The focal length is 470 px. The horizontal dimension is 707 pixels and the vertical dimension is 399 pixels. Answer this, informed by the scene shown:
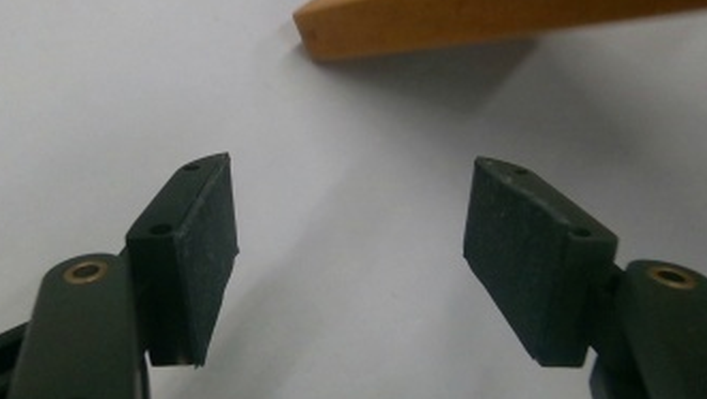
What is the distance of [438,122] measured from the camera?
0.610 feet

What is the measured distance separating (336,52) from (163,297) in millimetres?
134

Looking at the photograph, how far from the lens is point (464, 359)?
13.7 centimetres

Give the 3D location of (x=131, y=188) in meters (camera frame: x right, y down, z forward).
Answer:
(-0.072, -0.003, 0.145)

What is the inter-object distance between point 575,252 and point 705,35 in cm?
24.7

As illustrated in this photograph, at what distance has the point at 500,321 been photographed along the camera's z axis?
0.479 ft

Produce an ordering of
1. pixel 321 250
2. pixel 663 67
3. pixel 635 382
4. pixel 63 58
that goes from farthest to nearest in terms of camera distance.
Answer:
pixel 663 67
pixel 63 58
pixel 321 250
pixel 635 382

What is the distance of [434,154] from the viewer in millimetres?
177

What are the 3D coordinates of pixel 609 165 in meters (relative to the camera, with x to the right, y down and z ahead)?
(0.102, -0.014, 0.192)

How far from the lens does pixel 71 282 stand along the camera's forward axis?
2.53 inches

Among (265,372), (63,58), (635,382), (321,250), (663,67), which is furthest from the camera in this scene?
(663,67)

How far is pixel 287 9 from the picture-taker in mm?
205

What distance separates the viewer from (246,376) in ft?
0.40

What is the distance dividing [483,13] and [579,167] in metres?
0.08

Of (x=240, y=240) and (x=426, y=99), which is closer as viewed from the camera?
(x=240, y=240)

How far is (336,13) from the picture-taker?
6.75 inches

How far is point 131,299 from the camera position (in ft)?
0.21

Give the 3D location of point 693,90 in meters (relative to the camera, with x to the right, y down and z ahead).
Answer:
(0.158, -0.051, 0.227)

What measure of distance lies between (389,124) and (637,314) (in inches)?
4.88

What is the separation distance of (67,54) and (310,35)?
0.09 meters

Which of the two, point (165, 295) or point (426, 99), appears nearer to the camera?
point (165, 295)

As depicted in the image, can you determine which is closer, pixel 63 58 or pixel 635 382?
pixel 635 382

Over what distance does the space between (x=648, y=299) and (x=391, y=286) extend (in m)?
0.08
